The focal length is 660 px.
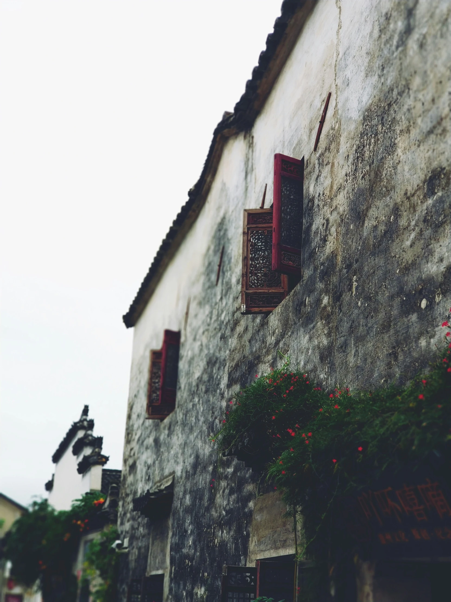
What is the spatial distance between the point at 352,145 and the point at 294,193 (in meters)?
1.13

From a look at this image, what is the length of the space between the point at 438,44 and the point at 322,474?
9.30 ft

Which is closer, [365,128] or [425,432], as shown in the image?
[425,432]

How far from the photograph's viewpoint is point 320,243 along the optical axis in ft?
18.9

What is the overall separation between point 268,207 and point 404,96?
119 inches

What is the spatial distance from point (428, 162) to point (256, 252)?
2640 millimetres

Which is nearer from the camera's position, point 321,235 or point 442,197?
point 442,197

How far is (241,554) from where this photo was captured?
6.34m

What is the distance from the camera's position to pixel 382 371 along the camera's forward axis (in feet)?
14.2

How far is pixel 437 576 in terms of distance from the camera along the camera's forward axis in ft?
13.0

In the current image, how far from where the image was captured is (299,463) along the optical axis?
4043mm

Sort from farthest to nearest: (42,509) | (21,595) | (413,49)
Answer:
(21,595), (42,509), (413,49)

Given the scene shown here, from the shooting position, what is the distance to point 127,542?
473 inches

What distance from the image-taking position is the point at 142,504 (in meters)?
9.93

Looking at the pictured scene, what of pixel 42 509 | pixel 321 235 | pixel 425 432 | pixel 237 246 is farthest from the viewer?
pixel 42 509

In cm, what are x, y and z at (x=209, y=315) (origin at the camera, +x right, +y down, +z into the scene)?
(-23, 21, 935)

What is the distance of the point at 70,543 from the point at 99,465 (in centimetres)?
202

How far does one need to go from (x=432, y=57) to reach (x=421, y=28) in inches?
13.2

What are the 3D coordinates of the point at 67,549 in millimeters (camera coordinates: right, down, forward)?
(-4036, 6339, 16781)

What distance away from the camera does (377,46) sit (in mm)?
5199

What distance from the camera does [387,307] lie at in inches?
173

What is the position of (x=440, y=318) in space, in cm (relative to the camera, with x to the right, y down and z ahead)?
(123, 10, 378)

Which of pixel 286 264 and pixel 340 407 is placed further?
pixel 286 264
